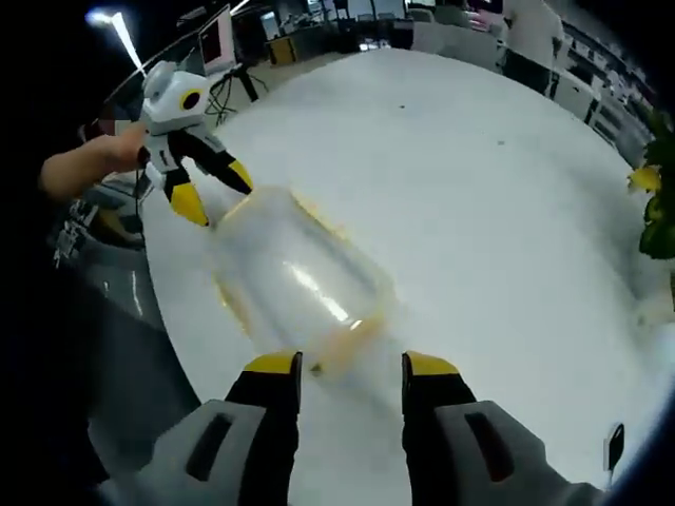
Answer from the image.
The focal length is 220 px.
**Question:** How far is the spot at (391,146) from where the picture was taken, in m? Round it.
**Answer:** I'd say 0.32 meters.

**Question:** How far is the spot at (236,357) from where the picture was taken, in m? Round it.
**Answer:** I'd say 0.22 meters.

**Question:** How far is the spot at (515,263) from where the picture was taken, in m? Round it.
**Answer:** I'd say 0.20 meters.

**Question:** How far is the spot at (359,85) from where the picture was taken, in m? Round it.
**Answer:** I'd say 0.46 meters.

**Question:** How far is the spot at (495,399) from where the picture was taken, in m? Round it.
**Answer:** I'd say 0.15 meters.

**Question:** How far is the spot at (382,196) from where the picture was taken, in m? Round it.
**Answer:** I'd say 0.28 meters.

